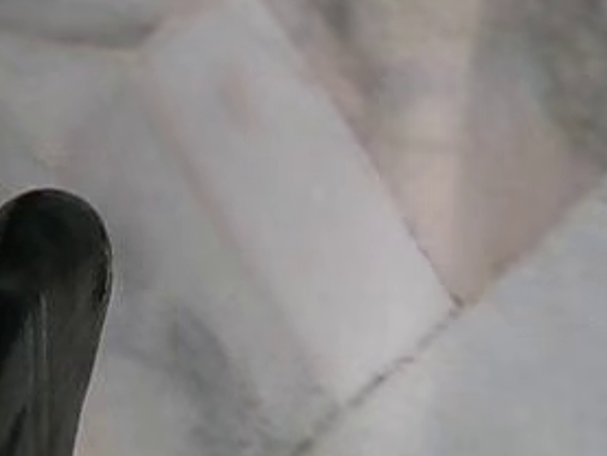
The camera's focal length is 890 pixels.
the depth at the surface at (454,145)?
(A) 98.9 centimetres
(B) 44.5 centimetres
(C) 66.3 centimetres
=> (C) 66.3 centimetres
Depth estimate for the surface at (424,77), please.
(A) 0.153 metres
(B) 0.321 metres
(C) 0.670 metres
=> (C) 0.670 metres
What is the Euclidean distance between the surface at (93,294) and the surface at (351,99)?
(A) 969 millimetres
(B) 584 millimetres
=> (B) 584 millimetres
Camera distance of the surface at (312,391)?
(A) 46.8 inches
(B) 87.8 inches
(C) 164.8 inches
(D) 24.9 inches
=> (D) 24.9 inches
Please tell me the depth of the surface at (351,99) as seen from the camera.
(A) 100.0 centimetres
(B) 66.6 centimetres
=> (B) 66.6 centimetres
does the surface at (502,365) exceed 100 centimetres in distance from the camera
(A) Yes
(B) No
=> (B) No
